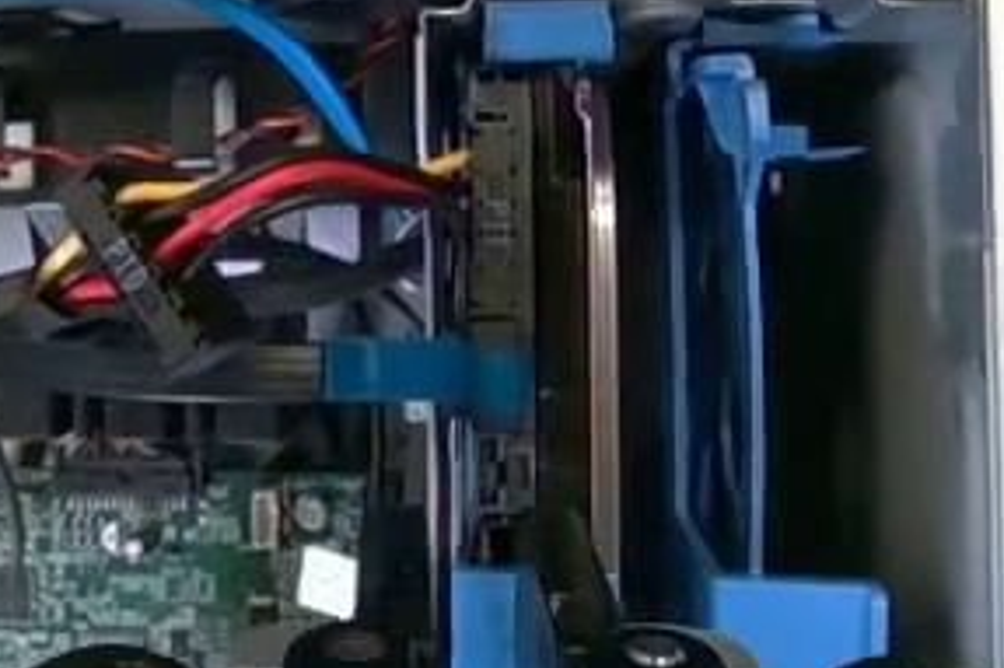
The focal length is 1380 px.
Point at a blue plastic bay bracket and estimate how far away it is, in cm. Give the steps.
Pixel: (526, 29)
Edges: (483, 32), (612, 28)
Apparent size = √((612 − 483)² + (32 − 28)²) = 129 px
Real size ≈ 1.7 cm
Depth = focal length × real size ÷ apparent size = 1380 × 1.7 ÷ 129 = 18.2 cm
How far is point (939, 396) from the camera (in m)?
0.193
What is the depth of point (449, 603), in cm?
18.2
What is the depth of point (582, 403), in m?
0.184
